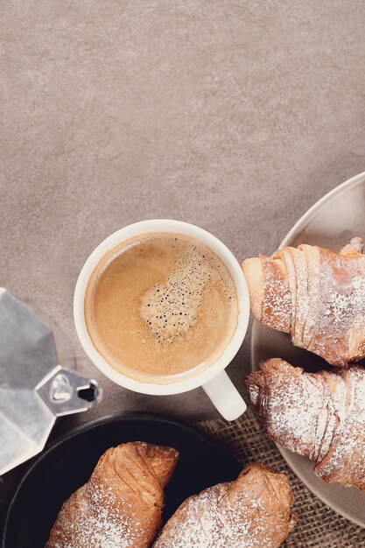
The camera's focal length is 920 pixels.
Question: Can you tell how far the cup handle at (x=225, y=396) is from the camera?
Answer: 46.1 cm.

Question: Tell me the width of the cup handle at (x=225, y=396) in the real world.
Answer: 1.4 cm.

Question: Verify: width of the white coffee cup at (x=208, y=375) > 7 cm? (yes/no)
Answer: Yes.

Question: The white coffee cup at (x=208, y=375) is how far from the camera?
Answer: 45.8 cm.

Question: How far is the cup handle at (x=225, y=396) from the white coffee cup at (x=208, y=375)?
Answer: 1.4 cm.

